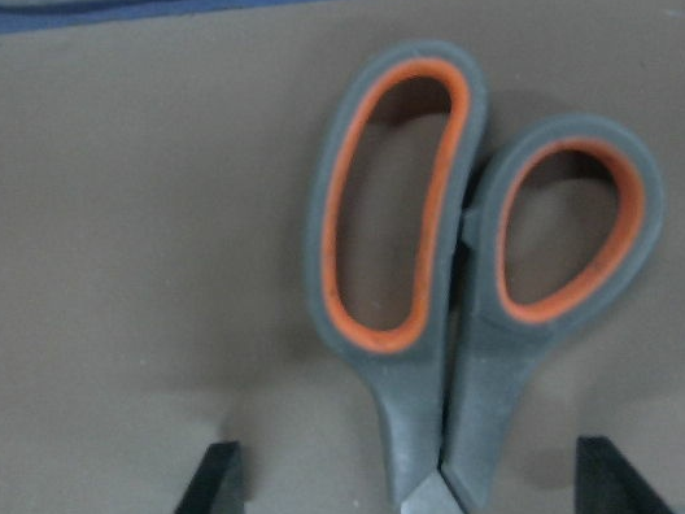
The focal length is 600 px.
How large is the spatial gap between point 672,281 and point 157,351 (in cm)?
12.5

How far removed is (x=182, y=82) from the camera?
0.138 metres

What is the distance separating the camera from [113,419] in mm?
147

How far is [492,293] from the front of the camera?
0.135 metres

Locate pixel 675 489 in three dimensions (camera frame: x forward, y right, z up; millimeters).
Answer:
(150, 83, -58)

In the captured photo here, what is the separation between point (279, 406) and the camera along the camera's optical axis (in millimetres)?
147

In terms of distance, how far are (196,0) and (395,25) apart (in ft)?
0.149

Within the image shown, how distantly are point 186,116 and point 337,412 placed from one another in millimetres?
79

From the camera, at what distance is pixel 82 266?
0.143 m

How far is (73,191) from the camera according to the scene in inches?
5.55

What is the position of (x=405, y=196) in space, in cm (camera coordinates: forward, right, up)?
(14.2, 1.5, 1.4)

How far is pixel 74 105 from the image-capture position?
0.455 feet

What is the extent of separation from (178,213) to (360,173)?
0.143 ft

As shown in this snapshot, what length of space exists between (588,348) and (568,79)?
65 millimetres

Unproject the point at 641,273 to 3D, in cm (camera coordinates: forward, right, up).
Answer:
(14.3, 7.2, -0.4)

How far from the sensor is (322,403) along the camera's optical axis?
147 mm

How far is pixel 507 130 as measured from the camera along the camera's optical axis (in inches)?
5.50
